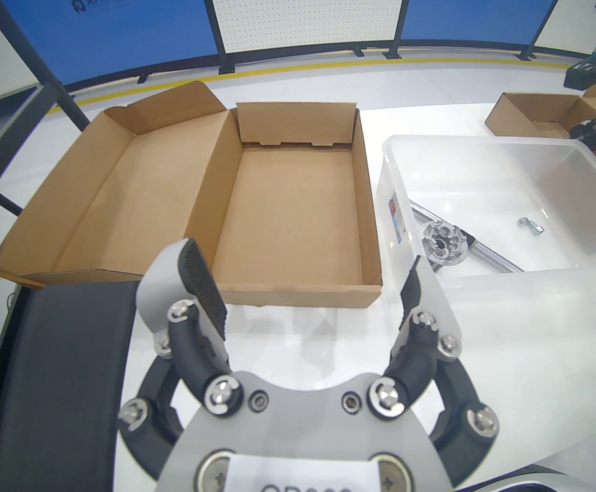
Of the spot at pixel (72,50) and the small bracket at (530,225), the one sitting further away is the spot at pixel (72,50).
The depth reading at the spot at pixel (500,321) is 252 mm.
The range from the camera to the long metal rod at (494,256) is 274 mm.
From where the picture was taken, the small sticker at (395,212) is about 256 mm away.
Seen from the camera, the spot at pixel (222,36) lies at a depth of 1281 mm.
